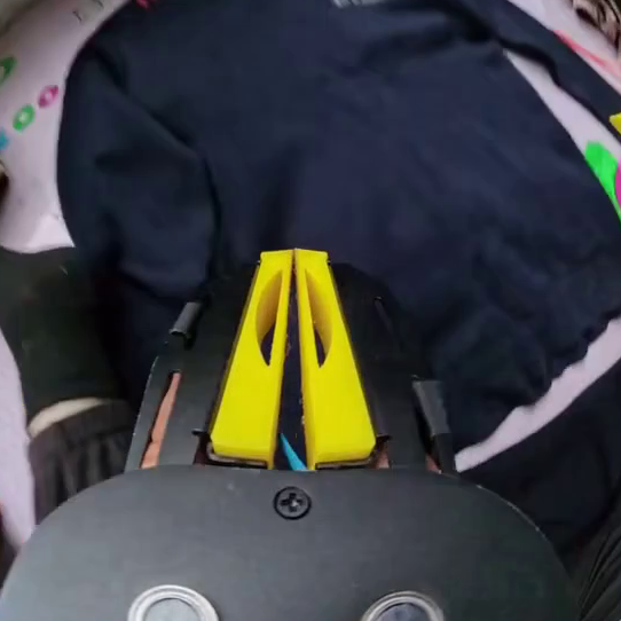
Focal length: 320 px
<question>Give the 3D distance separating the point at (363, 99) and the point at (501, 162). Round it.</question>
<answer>approximately 22 centimetres</answer>
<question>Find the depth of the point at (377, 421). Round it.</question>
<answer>approximately 7 centimetres</answer>
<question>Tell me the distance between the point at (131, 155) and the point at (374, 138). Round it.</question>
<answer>approximately 33 centimetres</answer>
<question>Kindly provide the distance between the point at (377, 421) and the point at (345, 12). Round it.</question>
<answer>approximately 61 centimetres</answer>
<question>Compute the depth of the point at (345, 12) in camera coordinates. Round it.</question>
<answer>approximately 39 centimetres</answer>
